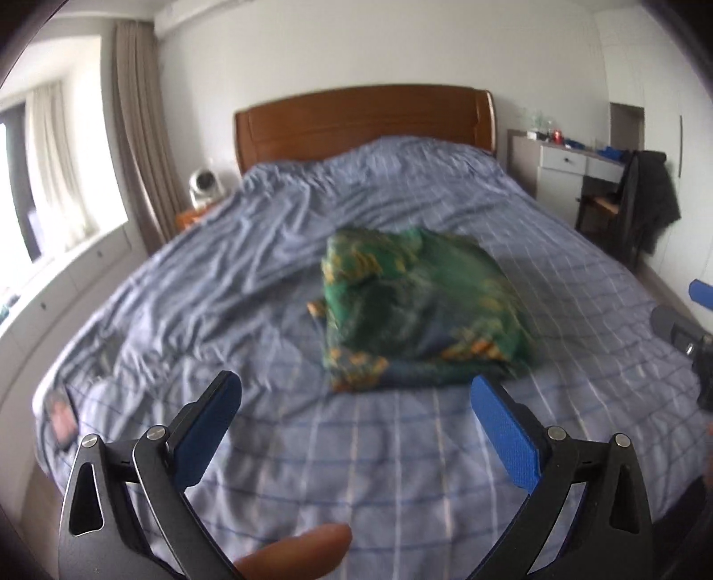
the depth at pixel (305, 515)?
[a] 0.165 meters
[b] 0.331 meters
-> [a] 0.165 meters
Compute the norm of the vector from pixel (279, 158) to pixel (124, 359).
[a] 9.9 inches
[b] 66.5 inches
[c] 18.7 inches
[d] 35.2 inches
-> [b] 66.5 inches
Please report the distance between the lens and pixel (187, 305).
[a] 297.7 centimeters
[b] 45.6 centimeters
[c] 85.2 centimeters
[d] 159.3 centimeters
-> [b] 45.6 centimeters
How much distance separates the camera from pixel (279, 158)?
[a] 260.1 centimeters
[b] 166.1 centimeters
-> [b] 166.1 centimeters
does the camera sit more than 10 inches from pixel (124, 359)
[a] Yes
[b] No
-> [a] Yes
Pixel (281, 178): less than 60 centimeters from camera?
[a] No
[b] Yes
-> [a] No
